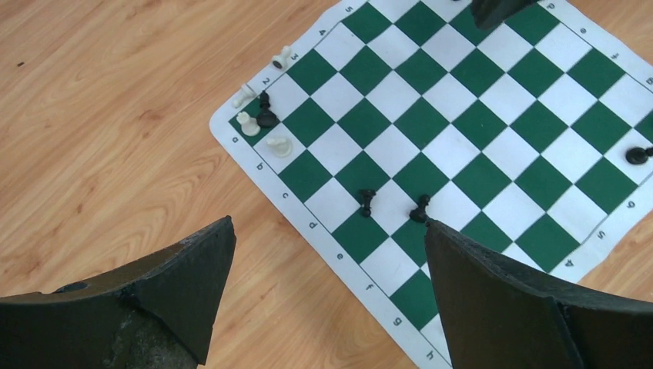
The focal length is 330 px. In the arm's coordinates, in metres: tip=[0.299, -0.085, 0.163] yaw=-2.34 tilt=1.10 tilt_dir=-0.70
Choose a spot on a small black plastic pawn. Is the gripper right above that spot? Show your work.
Small black plastic pawn: at (368, 194)
Where the gripper would land: (352, 241)
Error right in the picture: about 0.015 m
Error up in the picture: about 0.041 m
Picture right, in the arm's axes = (cos(yaw), sin(yaw)) = (cos(-2.34), sin(-2.34)) = (-0.696, -0.718)
Picture up, in the arm's axes = (-sin(yaw), cos(yaw)) = (0.718, -0.696)
Move = error right * picture right + error up * picture up = 0.015 * (-0.696, -0.718) + 0.041 * (0.718, -0.696) = (0.019, -0.039) m
Goal = tip + move = (0.299, -0.085) + (0.019, -0.039) = (0.318, -0.124) m
Length of the move = sqrt(0.019^2 + (-0.039)^2) = 0.043 m
Lined up (within 0.02 m)? 0.043 >= 0.02, so no
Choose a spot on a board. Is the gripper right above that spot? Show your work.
Board: at (490, 119)
Where the gripper would land: (352, 241)
Error right in the picture: about 0.127 m
Error up in the picture: about 0.110 m
Picture right, in the arm's axes = (cos(yaw), sin(yaw)) = (cos(-2.34), sin(-2.34)) = (-0.696, -0.718)
Picture up, in the arm's axes = (-sin(yaw), cos(yaw)) = (0.718, -0.696)
Move = error right * picture right + error up * picture up = 0.127 * (-0.696, -0.718) + 0.110 * (0.718, -0.696) = (-0.009, -0.168) m
Goal = tip + move = (0.299, -0.085) + (-0.009, -0.168) = (0.290, -0.253) m
Length of the move = sqrt((-0.009)^2 + (-0.168)^2) = 0.168 m
Lined up (within 0.02 m)? 0.168 >= 0.02, so no
